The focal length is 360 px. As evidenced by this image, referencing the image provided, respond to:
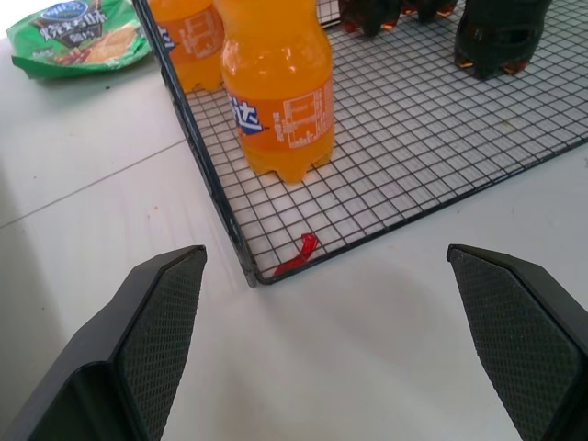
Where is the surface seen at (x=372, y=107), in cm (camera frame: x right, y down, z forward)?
(6.2, -9.1, 28.8)

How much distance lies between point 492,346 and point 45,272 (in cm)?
24.2

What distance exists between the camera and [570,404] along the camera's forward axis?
61 mm

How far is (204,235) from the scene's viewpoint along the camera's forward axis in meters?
0.224

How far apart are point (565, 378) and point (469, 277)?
0.116ft

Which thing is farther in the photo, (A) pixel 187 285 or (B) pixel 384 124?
(B) pixel 384 124

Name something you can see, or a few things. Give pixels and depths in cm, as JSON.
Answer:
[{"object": "orange bottle", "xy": [277, 87], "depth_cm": 18.6}]

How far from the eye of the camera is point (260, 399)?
6.30 inches

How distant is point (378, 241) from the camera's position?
20.8 cm

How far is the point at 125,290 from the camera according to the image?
0.239ft

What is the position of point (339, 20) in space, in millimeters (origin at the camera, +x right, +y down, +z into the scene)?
(47, -208, 373)

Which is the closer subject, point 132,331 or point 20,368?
point 132,331

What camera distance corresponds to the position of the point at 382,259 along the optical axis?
20.0 centimetres

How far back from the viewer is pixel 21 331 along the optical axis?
0.647 ft

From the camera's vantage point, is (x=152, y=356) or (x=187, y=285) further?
(x=187, y=285)

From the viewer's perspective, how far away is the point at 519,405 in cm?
7.2

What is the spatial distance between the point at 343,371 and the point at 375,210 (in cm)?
9.9

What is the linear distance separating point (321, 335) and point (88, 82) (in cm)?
34.0
